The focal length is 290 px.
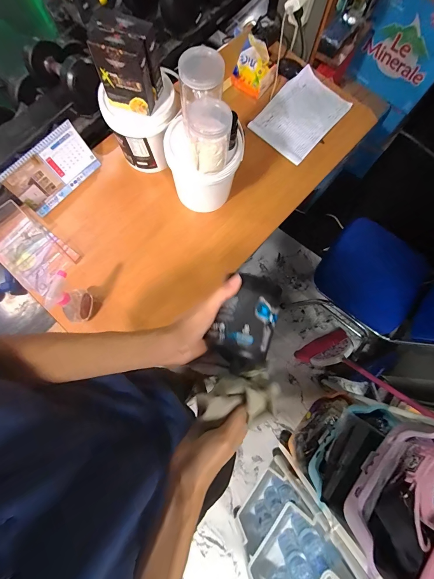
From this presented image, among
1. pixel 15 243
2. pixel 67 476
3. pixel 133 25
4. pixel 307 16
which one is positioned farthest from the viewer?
pixel 307 16

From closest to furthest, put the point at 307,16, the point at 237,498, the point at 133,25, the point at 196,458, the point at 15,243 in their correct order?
the point at 196,458 < the point at 133,25 < the point at 15,243 < the point at 307,16 < the point at 237,498

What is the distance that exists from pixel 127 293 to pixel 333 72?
122.8 centimetres

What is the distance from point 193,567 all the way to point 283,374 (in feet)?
3.367

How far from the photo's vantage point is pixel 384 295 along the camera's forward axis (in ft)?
3.999

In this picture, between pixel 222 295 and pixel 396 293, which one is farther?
pixel 396 293

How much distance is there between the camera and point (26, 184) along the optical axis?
815 mm

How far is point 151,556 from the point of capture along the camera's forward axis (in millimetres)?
323

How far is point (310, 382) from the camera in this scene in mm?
1585

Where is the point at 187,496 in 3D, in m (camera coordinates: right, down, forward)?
(-0.035, 0.247, 0.341)

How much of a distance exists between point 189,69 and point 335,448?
1.217 meters

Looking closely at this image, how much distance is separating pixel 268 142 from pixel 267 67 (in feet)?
0.854

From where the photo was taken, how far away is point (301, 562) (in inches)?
37.07

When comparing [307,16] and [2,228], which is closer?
[2,228]

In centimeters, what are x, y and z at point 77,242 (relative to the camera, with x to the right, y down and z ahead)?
(-41.9, -14.1, 86.0)

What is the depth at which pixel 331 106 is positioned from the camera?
3.374ft

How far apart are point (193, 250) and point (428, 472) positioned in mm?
853

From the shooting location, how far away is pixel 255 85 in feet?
3.308

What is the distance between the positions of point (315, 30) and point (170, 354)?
4.228 ft

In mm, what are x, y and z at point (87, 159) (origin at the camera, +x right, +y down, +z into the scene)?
(-405, -407, 897)

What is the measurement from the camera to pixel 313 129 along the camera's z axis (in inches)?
39.40

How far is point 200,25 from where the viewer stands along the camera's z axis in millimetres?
1061

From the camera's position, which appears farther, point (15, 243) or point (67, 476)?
point (15, 243)
